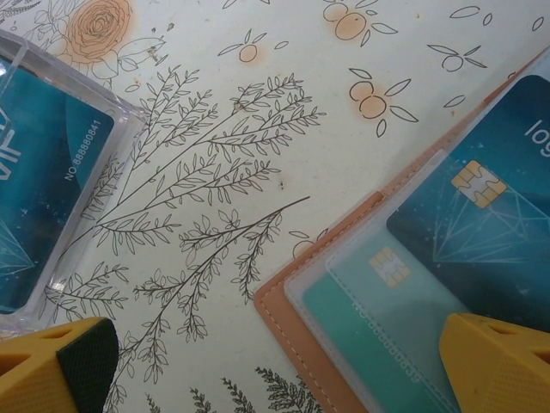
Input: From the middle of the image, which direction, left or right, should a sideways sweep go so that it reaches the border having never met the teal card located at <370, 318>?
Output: left
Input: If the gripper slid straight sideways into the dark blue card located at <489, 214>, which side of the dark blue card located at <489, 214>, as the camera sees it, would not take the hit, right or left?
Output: right
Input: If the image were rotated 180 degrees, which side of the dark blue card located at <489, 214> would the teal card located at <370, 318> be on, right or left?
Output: right
